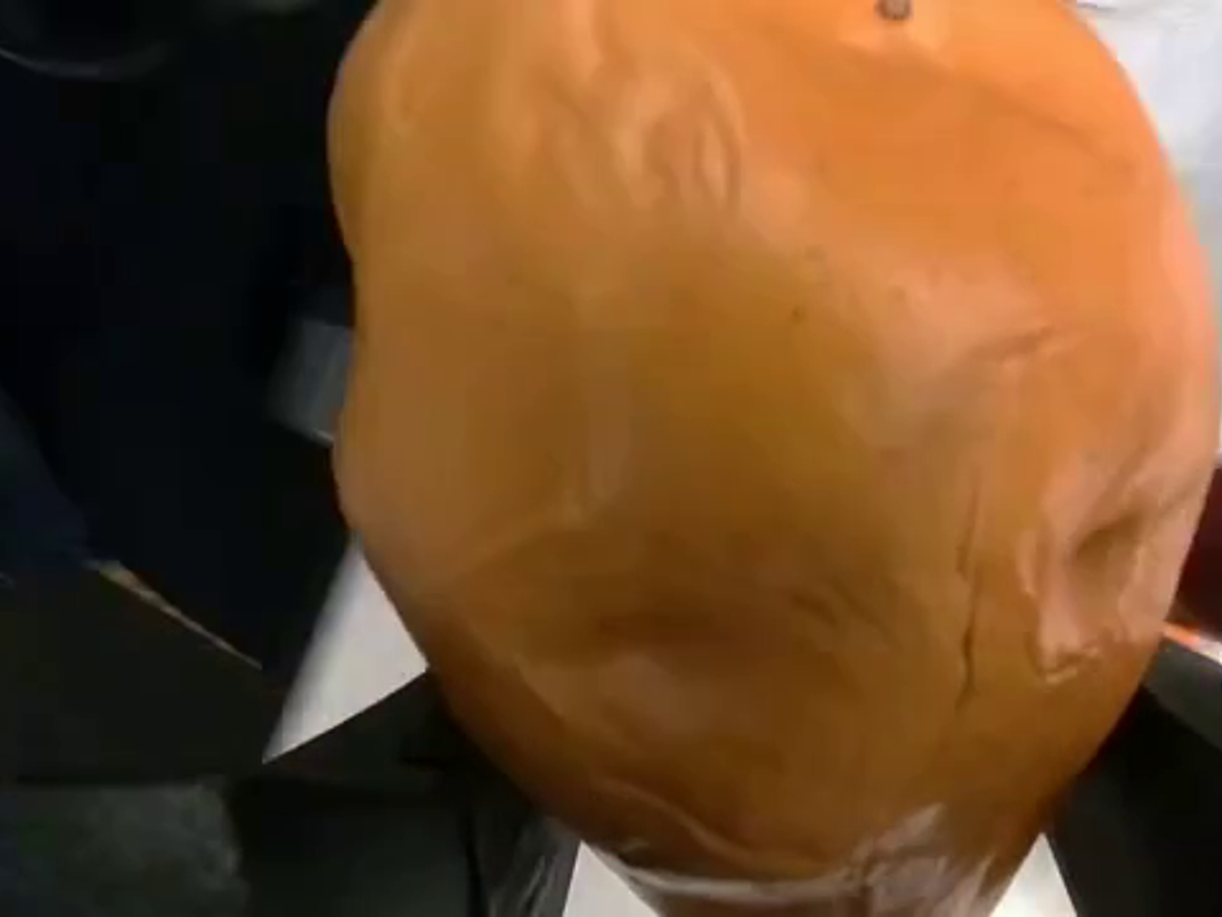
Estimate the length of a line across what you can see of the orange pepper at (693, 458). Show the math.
True span ≈ 7.5 cm
Endpoints: (337, 458), (1215, 458)
Span in the image = 1215 - 337 = 878 px
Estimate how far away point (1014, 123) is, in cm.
6.3
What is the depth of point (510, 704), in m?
0.07
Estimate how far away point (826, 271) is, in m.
0.06
